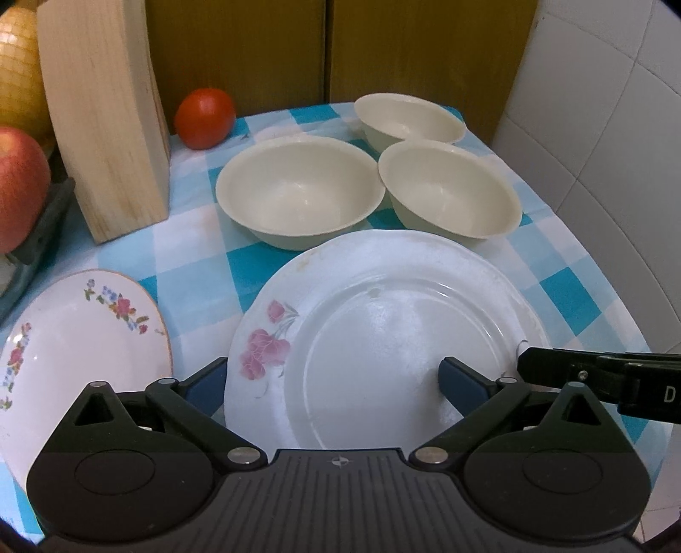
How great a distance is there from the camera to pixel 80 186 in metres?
0.174

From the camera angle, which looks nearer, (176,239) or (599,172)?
(176,239)

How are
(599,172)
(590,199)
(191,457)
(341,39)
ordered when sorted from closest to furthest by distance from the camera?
(191,457)
(341,39)
(599,172)
(590,199)

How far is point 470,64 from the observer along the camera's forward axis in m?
0.372

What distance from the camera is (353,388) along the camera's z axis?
0.455 feet

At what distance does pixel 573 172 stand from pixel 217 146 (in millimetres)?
534

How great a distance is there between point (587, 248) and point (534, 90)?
0.956 ft

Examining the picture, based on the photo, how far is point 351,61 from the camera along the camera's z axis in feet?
1.075

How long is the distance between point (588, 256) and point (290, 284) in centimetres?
29.8

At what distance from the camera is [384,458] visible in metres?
0.061

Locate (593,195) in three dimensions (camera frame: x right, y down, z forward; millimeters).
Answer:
(414, -149, 378)

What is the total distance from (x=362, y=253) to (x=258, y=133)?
241 mm

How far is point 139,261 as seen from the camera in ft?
0.681

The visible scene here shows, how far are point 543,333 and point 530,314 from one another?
1.3cm

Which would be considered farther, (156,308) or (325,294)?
(156,308)

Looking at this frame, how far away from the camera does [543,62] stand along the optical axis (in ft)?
1.154

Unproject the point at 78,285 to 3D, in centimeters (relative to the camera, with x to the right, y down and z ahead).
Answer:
(-19.3, -0.1, 17.6)

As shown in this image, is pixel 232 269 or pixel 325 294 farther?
pixel 232 269

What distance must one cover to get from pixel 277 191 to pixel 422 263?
0.452 ft

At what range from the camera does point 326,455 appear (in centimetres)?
6.2

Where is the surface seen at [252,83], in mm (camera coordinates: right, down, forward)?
(-103, -243, 312)

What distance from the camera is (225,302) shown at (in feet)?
0.642

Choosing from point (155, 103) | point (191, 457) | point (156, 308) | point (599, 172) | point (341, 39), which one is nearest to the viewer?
point (191, 457)
